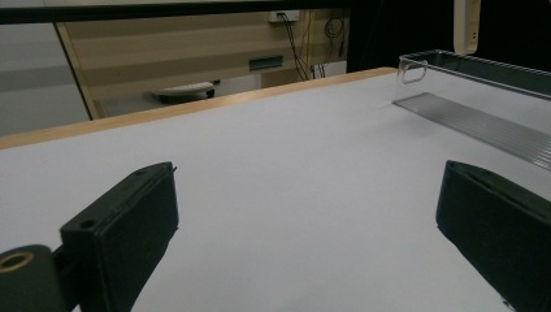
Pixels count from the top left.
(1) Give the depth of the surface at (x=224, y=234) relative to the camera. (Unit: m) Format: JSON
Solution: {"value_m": 0.223}
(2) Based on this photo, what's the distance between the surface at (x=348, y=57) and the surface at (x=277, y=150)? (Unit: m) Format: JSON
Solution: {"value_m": 1.432}
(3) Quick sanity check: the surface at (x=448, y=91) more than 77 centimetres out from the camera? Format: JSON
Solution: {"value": false}
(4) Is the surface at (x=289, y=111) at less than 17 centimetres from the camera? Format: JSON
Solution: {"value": false}
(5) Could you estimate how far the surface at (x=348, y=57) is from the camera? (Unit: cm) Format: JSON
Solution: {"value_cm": 159.1}
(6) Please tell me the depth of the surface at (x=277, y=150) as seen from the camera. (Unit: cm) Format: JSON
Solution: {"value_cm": 33.3}
